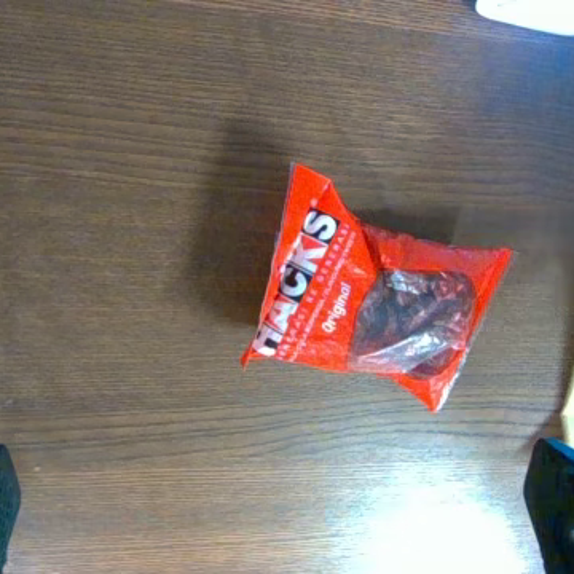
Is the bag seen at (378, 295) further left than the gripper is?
no
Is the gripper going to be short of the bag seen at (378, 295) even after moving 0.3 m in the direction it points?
no
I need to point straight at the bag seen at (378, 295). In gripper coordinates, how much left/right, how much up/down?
0.060 m to the right, then 0.066 m down
